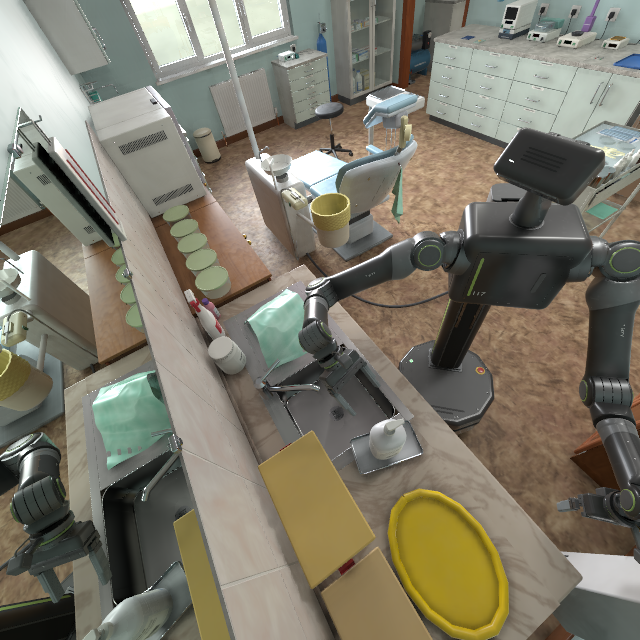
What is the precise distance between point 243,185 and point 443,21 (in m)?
4.121

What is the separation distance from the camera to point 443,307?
7.472 feet

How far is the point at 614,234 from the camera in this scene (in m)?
2.473

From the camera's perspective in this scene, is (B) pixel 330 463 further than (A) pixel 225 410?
No

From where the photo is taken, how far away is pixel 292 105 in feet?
13.880

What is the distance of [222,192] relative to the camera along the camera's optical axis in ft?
12.207

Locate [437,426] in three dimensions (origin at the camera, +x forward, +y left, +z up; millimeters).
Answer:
(985, -386, -350)

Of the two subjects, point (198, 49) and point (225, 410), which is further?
point (198, 49)

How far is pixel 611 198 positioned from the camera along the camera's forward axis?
272.7cm

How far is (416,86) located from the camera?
4.865 meters

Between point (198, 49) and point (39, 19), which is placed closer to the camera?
point (39, 19)

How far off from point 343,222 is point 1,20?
1.607m

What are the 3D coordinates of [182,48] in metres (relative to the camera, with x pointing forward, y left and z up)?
(4.861, 2.231, 4.406)

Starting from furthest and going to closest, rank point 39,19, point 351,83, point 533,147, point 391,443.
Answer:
1. point 351,83
2. point 39,19
3. point 391,443
4. point 533,147

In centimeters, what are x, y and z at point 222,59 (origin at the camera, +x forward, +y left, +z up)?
(385.6, 125.5, 335.3)

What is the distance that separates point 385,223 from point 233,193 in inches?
76.64

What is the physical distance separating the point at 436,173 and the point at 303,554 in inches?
144.67

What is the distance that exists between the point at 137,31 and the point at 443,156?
3.740m

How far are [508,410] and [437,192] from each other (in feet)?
7.570

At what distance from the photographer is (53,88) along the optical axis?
4.140 ft

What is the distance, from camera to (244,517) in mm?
606

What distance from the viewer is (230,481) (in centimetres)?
64.4

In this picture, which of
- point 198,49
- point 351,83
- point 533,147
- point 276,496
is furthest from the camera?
point 351,83
